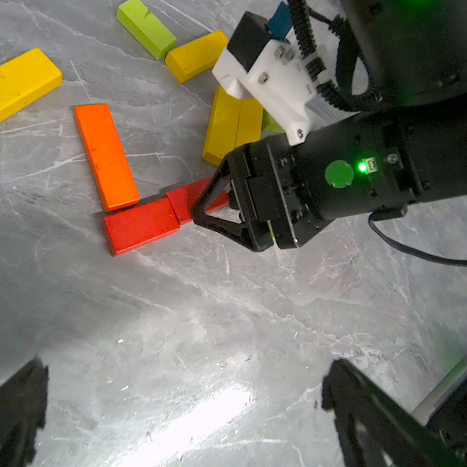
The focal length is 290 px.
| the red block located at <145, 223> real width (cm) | 3.0 |
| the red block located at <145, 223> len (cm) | 6.0 |
